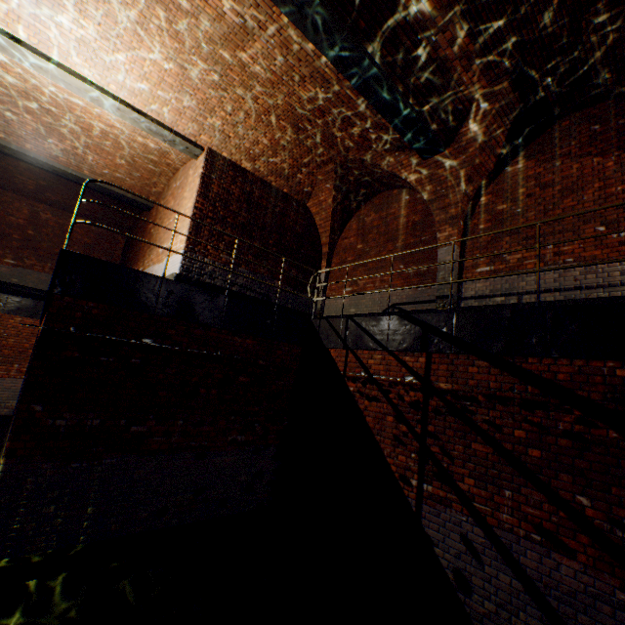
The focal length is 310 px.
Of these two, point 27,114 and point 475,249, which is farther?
point 27,114

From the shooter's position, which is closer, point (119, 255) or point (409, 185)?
point (409, 185)

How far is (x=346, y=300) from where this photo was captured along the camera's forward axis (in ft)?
33.9

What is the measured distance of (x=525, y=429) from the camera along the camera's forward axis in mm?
4121

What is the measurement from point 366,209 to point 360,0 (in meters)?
5.95

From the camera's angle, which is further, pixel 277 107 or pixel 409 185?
pixel 409 185

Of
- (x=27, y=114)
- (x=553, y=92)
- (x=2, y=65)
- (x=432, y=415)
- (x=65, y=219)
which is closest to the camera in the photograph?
(x=432, y=415)

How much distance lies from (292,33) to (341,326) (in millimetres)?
5543

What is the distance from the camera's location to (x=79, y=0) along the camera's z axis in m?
5.71

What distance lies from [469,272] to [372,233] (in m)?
3.60

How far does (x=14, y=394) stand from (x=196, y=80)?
492 inches

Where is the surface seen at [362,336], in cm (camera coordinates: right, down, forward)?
(104, 49, 646)

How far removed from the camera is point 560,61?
563 cm

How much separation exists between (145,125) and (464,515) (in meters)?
10.6

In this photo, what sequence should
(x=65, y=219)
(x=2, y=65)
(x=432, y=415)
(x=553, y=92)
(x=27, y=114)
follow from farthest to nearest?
(x=65, y=219)
(x=27, y=114)
(x=2, y=65)
(x=553, y=92)
(x=432, y=415)

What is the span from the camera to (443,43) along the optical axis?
5.50m

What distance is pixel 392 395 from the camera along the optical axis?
5.71 metres

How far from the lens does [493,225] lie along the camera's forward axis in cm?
730

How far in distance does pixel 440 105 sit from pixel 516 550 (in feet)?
25.5

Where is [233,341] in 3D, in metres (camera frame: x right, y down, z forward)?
(-1.63, 0.60, 6.46)

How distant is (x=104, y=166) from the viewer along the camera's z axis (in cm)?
1070

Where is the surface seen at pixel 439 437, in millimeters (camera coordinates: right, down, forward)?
(2004, 1958, 4914)

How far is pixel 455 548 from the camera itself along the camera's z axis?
4.41 metres
